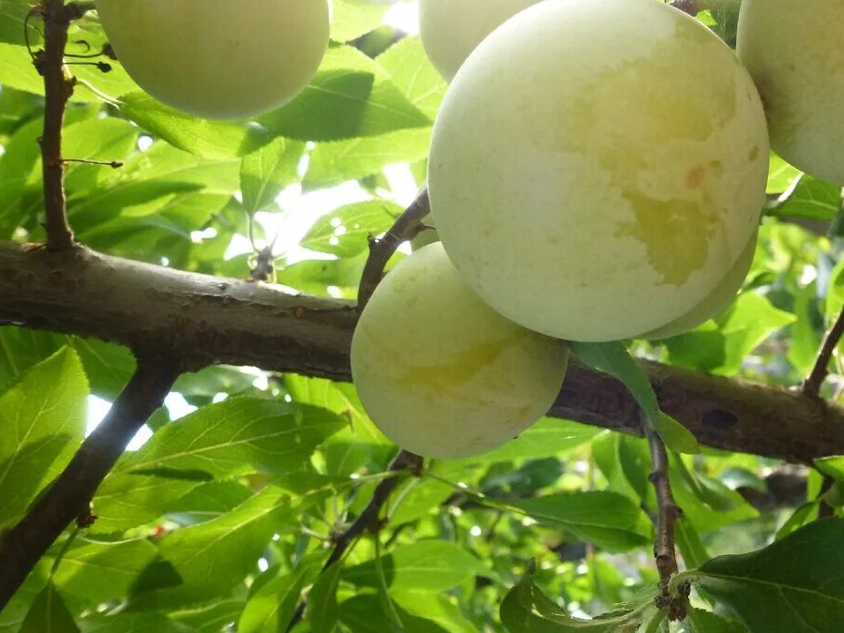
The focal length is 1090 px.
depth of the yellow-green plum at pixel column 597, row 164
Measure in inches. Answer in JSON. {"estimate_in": 5.6}
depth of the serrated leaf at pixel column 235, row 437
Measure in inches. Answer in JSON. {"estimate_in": 8.6}
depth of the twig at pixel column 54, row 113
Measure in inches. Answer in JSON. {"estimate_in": 7.7}
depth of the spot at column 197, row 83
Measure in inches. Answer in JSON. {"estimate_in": 7.6}
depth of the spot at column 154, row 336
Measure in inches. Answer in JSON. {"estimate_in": 8.3}
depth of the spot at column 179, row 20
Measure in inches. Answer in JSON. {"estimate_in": 7.3}
